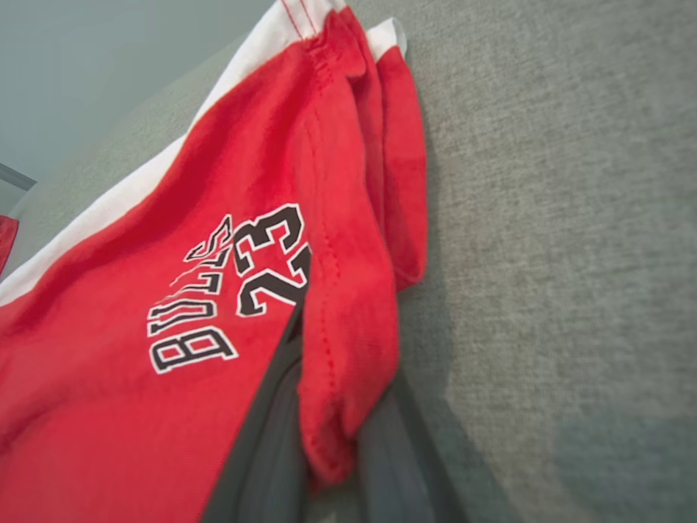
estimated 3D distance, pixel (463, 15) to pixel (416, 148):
2.3 inches
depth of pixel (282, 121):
5.0 inches
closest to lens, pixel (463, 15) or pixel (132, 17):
pixel (463, 15)
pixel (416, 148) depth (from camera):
4.1 inches
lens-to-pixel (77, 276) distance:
6.2 inches
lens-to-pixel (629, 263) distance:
2.9 inches
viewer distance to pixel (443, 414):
3.1 inches
